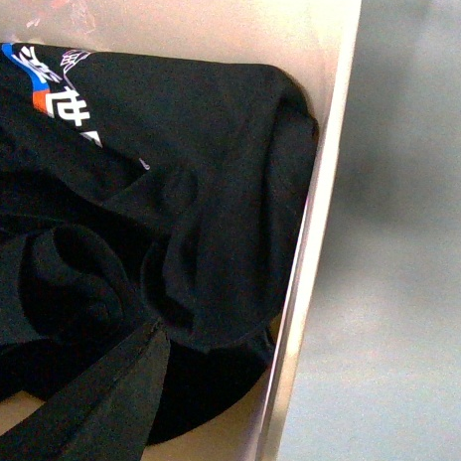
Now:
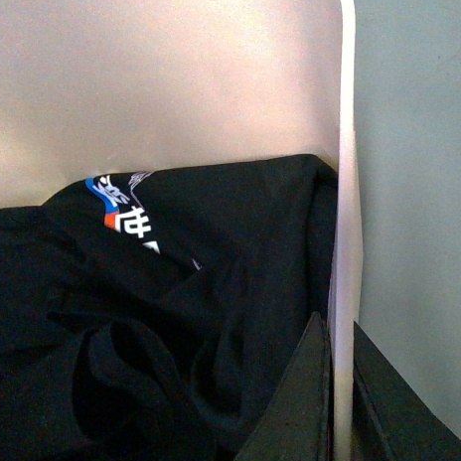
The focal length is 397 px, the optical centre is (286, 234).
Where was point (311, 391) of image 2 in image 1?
on the gripper
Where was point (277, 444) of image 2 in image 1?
on the gripper
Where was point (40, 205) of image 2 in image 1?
out of view
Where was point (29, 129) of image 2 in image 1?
out of view
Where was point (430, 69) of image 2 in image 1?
out of view
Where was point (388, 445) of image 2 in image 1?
on the gripper
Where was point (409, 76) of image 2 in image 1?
out of view
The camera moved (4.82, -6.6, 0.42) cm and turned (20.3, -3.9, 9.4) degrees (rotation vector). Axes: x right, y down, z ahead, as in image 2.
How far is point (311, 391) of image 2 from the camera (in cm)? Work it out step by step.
In image 1: it moves with the camera, so can't triangulate
Estimated depth ~ 7.2 cm
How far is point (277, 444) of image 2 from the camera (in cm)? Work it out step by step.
In image 1: it moves with the camera, so can't triangulate
Estimated depth ~ 6.2 cm
